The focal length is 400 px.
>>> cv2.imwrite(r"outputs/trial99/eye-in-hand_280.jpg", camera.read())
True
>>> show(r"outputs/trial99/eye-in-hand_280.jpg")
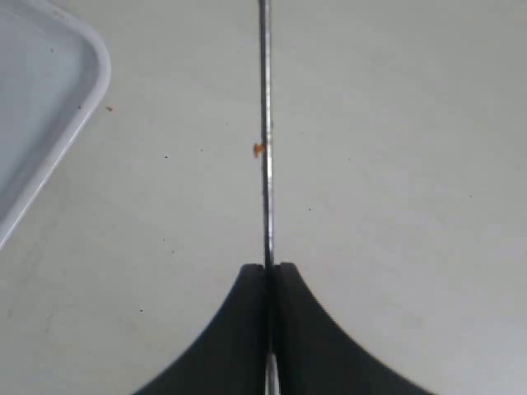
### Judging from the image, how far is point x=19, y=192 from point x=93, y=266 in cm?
5 cm

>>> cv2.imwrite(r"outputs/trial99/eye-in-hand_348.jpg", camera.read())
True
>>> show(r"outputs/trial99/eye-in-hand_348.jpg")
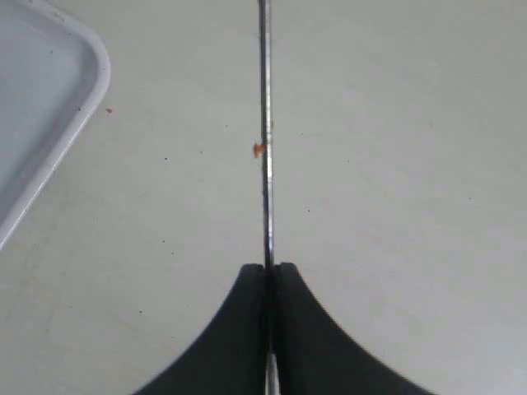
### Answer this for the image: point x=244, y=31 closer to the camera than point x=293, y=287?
no

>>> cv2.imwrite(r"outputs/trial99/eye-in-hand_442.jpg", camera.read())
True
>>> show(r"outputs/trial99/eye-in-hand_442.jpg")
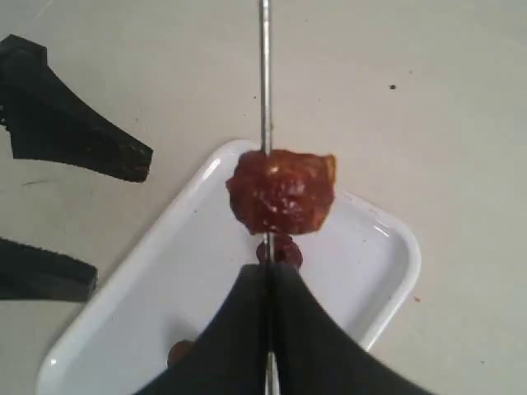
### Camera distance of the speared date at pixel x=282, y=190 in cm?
10 cm

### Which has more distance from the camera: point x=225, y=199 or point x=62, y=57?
point x=62, y=57

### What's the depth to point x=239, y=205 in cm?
10 cm

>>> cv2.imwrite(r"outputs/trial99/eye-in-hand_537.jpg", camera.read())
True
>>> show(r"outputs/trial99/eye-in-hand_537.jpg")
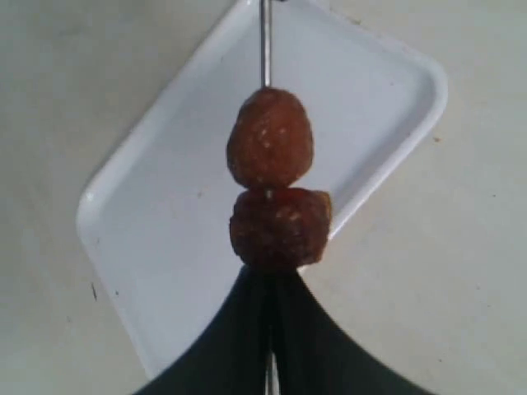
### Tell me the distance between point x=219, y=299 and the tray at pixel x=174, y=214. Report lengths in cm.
8 cm

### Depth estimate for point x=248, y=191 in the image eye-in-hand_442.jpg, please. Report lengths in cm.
10 cm

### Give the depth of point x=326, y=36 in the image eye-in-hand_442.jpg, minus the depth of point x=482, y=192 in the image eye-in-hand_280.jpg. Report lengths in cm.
11 cm

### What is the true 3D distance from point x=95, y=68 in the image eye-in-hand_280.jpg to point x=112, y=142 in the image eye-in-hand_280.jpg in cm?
4 cm

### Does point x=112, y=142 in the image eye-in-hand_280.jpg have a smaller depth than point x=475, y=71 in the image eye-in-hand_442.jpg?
yes

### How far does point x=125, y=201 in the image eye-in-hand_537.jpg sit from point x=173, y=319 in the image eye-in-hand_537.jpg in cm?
11 cm

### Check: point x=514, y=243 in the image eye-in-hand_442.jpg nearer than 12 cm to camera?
no

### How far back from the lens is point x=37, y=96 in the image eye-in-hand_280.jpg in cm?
23 cm

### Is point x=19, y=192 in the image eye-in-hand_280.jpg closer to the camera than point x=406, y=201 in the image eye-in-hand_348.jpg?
yes

